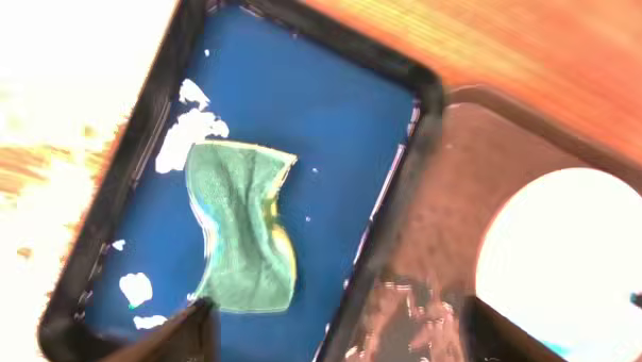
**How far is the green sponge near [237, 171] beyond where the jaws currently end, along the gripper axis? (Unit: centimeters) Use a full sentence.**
Only counting the approach direction, the green sponge near [237, 171] is forward of the fingertip plane by 13.7 centimeters.

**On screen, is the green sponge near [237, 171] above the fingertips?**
Yes.

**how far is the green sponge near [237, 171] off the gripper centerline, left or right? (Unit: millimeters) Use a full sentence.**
The left-right offset of the green sponge near [237, 171] with respect to the end effector is 67 millimeters to the left.

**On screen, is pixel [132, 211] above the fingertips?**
Yes.

